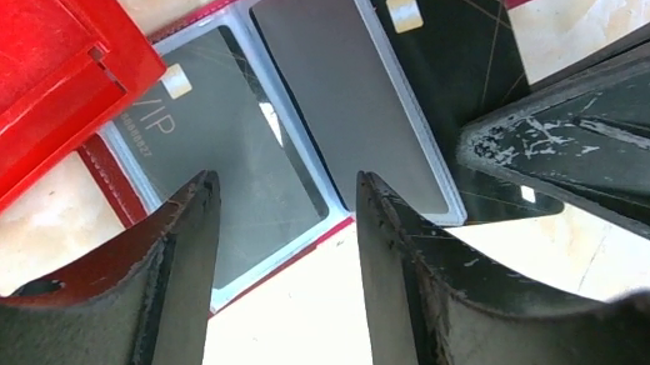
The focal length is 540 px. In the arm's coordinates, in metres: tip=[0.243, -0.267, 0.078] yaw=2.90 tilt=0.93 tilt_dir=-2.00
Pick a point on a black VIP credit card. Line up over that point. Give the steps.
Black VIP credit card: pixel (201, 125)
Spot straight below the gripper: (247, 171)
Error right in the picture ≈ -0.018 m
Error up in the picture ≈ 0.018 m
Picture right, in the arm's axes = (cos(yaw), sin(yaw)) = (cos(2.90), sin(2.90)) = (-0.971, 0.239)
Picture up, in the arm's axes = (-sin(yaw), cos(yaw)) = (-0.239, -0.971)
Move = error right * picture right + error up * picture up = -0.018 * (-0.971, 0.239) + 0.018 * (-0.239, -0.971) = (0.013, -0.022) m
Target = tip + move = (0.243, -0.267) + (0.013, -0.022) = (0.256, -0.289) m
Distance to move = sqrt(0.013^2 + (-0.022)^2) = 0.026 m
Lined up already (within 0.02 m)? 0.026 >= 0.02, so no
